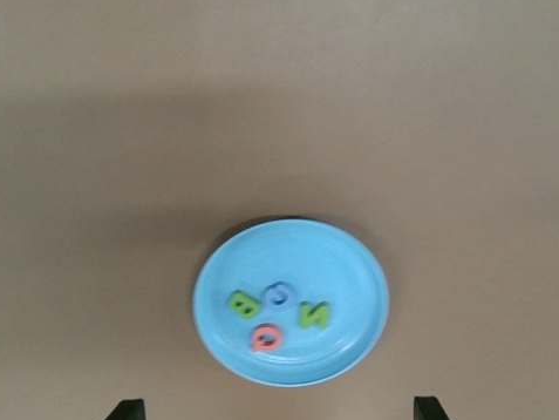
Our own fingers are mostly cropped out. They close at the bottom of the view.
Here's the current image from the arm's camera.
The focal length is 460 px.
jaw tip to the blue plate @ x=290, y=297 distance (cm) = 32
